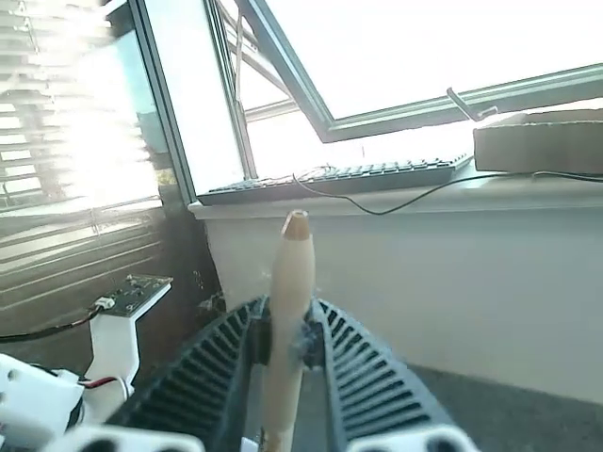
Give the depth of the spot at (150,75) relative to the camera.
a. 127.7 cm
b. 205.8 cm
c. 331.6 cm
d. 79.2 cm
d.
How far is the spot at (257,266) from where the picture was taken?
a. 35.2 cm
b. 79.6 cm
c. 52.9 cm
b.
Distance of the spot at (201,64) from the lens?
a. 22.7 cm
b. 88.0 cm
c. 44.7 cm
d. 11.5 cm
b.
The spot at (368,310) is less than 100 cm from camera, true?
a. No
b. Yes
b.
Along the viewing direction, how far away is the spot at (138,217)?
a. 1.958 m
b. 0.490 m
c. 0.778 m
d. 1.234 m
c.
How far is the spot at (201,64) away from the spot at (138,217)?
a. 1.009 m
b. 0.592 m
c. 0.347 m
c.
